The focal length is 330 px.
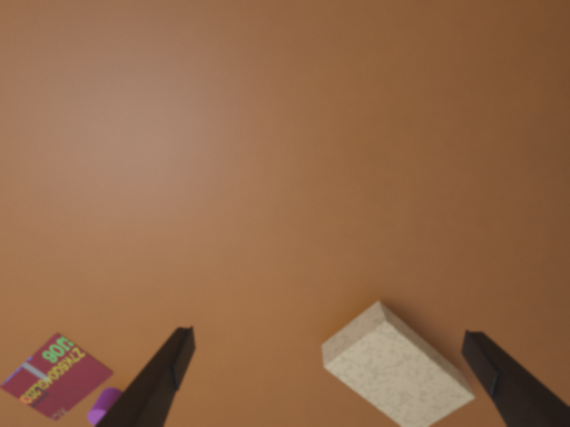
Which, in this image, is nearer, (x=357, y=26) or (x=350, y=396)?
(x=357, y=26)

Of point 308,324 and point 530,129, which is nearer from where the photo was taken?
point 530,129

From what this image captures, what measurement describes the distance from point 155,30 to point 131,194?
9.4 centimetres

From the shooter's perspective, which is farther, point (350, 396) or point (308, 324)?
point (350, 396)

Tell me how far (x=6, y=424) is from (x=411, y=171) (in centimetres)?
39.1

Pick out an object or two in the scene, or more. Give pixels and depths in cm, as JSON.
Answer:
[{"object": "box", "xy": [395, 369], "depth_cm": 21.9}, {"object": "card", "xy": [57, 377], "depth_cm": 26.0}, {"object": "cap", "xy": [102, 404], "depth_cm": 25.0}]

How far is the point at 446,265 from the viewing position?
21.4cm

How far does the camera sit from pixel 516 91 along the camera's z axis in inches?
6.86

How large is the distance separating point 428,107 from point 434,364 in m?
0.164

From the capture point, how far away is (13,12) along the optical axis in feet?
0.550

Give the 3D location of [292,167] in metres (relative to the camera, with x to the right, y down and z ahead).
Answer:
(0.004, -0.027, 0.193)

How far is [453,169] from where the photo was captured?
19.0 centimetres

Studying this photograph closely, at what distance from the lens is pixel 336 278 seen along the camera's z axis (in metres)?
0.220

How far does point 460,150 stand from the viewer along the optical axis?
0.186m

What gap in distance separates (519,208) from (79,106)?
265mm

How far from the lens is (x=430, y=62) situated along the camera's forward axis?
0.170 m

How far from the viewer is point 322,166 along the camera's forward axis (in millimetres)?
192

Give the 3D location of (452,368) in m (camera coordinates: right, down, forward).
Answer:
(0.122, 0.113, 0.236)
